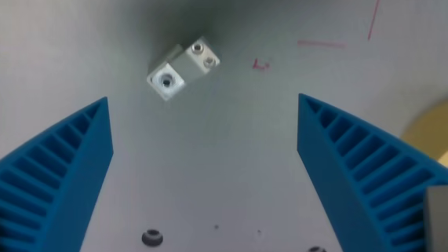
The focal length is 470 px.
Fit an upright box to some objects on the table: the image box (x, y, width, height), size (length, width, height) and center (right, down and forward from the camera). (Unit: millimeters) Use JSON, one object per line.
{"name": "silver metal bracket", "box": [147, 37, 73, 63], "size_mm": [51, 25, 31], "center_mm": [-29, -43, 328]}

